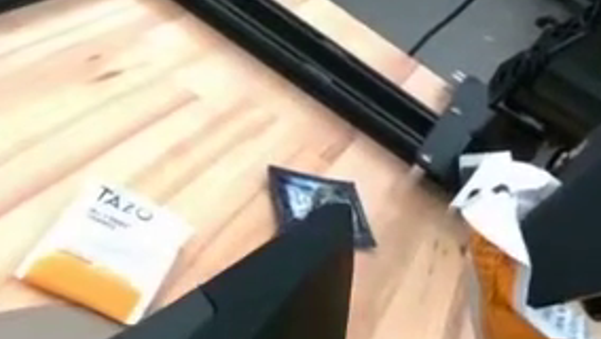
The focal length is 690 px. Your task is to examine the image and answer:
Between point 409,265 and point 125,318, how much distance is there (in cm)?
21.2

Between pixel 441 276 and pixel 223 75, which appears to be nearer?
pixel 441 276

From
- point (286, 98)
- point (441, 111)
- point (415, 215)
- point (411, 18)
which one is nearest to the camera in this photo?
point (415, 215)

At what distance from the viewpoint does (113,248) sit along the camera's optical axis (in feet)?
1.369

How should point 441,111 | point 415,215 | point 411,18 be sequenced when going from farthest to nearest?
point 411,18, point 441,111, point 415,215

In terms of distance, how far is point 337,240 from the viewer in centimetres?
9.5

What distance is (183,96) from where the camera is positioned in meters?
0.542

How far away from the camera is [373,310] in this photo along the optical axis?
0.466m

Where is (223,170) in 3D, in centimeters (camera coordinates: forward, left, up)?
(50.1, 5.1, 0.0)

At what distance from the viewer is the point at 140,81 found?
1.759 feet

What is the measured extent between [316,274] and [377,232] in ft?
1.448

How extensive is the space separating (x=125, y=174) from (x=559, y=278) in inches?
14.44

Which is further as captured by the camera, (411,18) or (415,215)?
(411,18)

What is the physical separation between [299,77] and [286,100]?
0.108ft

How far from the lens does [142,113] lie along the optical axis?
1.676 ft

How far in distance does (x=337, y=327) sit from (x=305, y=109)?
1.657 feet

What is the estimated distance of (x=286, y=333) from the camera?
0.251 feet

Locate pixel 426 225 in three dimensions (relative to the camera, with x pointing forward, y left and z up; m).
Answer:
(0.553, -0.103, -0.046)

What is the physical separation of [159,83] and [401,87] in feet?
0.819

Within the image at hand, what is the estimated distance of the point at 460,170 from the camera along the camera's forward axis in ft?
1.927

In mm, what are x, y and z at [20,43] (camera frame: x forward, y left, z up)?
(510, 189, 88)

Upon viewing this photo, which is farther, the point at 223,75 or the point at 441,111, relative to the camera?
the point at 441,111

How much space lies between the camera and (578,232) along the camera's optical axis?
13.5cm
